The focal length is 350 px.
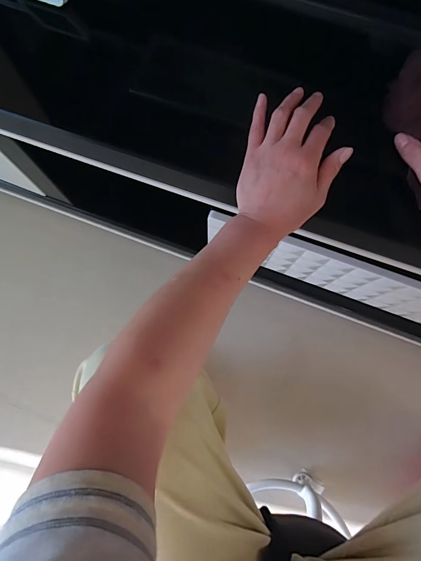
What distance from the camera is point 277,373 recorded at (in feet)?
2.89

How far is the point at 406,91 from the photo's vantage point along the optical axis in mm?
358

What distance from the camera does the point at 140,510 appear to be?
0.666 feet

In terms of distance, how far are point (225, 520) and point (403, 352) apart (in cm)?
56.8

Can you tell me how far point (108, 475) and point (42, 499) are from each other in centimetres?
3.4

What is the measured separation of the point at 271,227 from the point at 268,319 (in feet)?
1.86

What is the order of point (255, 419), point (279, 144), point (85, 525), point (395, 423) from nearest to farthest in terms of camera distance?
point (85, 525) < point (279, 144) < point (395, 423) < point (255, 419)

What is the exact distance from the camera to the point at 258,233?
1.125 feet

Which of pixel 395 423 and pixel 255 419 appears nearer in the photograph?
pixel 395 423

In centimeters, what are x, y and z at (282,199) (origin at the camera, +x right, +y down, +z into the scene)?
(7.2, -8.1, 34.6)

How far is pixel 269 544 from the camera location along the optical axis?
42.8 centimetres

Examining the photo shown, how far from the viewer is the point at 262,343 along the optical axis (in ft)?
2.92

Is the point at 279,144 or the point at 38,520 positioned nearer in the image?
the point at 38,520

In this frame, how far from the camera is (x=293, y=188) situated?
0.34 metres

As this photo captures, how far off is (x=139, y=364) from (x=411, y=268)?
14.21 inches

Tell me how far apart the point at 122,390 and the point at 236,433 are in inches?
27.41

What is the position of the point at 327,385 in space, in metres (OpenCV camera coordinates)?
(0.279, 0.251, 0.847)

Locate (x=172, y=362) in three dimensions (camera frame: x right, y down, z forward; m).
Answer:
(-0.029, 0.062, 0.268)

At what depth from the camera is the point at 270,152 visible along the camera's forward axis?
34.8 centimetres

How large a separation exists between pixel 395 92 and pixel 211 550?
1.667 ft

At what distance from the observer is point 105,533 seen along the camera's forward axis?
7.08 inches

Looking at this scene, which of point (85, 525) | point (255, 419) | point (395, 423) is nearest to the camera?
point (85, 525)
